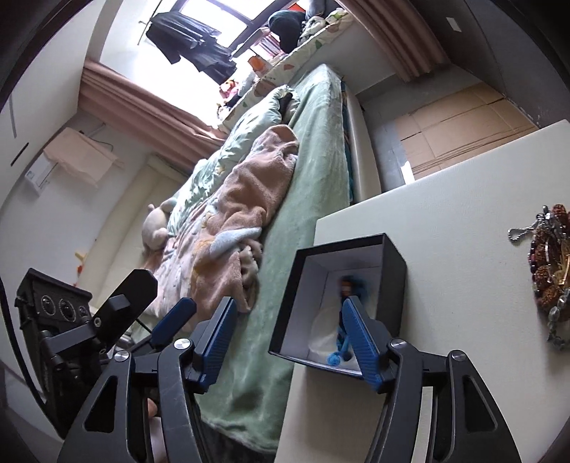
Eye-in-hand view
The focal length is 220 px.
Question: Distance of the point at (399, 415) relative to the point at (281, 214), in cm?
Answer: About 40.6 cm.

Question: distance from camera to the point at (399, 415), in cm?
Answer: About 4.2 cm.

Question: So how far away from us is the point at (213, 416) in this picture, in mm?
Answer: About 268 mm.

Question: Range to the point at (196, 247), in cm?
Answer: About 41.9 cm.

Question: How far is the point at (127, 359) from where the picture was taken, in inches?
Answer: About 2.4 in.

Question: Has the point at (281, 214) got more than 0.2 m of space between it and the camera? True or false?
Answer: True.

